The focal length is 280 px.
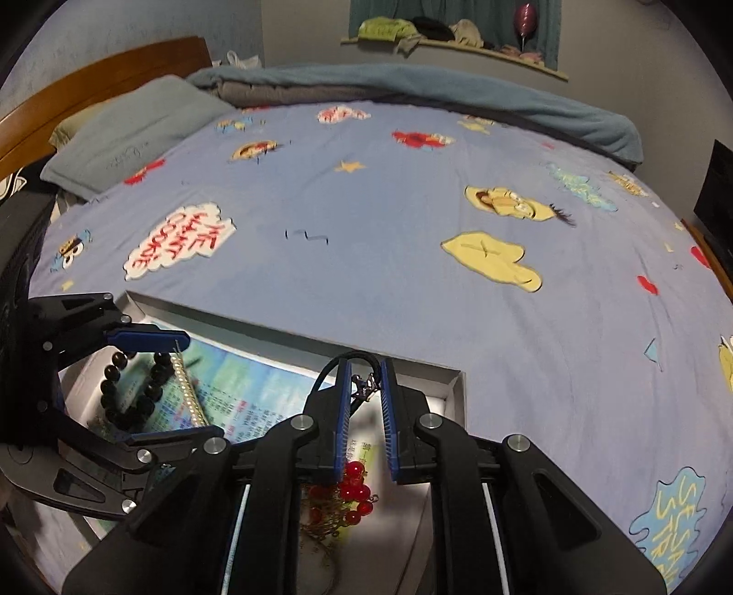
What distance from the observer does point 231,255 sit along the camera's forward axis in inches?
10.47

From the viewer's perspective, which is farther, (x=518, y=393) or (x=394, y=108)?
(x=394, y=108)

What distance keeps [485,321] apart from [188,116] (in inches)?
42.08

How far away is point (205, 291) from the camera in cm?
23.3

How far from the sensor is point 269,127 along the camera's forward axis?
0.606m

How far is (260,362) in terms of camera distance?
180 mm

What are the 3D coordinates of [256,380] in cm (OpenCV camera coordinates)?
(-7.0, 5.3, 17.2)

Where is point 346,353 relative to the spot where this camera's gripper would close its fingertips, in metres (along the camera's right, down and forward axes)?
(-0.009, -0.010, 0.008)

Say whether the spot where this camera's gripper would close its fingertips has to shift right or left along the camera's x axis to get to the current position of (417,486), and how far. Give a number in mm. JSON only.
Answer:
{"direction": "right", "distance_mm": 27}

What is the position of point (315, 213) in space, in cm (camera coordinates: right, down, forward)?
(-5.4, -9.9, 30.8)

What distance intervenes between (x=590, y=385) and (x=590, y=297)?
0.332 feet

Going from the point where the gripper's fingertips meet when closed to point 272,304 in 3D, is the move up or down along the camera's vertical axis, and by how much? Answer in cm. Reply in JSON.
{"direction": "up", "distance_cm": 3.3}

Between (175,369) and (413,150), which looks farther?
(413,150)

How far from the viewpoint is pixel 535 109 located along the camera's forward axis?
24.24 inches

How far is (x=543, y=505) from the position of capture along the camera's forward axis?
0.134ft

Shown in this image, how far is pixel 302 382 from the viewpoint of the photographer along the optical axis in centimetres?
16.8

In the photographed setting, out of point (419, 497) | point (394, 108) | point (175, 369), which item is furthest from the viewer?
point (394, 108)

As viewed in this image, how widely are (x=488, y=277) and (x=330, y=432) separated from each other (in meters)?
0.198

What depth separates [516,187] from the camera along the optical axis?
1.165 ft

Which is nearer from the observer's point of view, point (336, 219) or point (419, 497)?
point (419, 497)

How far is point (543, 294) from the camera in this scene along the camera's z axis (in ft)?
0.687

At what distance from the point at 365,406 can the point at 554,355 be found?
0.460ft

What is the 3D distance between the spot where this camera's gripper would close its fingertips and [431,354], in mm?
68

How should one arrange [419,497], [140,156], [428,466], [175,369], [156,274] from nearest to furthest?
[428,466] < [419,497] < [175,369] < [156,274] < [140,156]

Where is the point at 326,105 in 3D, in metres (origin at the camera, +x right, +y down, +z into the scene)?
(-0.118, -0.634, 0.751)

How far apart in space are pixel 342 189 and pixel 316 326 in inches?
8.55

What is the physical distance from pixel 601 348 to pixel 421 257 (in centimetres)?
18.2
